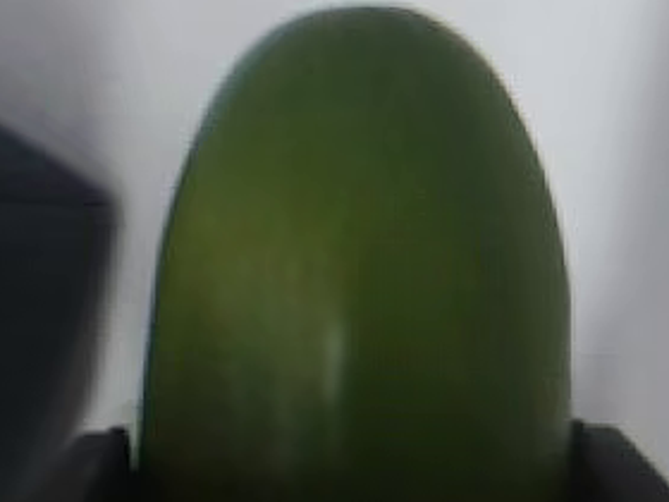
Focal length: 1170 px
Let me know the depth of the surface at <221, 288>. 3.9 in.
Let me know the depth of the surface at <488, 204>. 3.9 in.
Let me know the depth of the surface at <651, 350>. 12.3 in.
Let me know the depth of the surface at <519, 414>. 3.9 in.
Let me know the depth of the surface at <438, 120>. 3.9 in.
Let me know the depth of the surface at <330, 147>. 3.8 in.
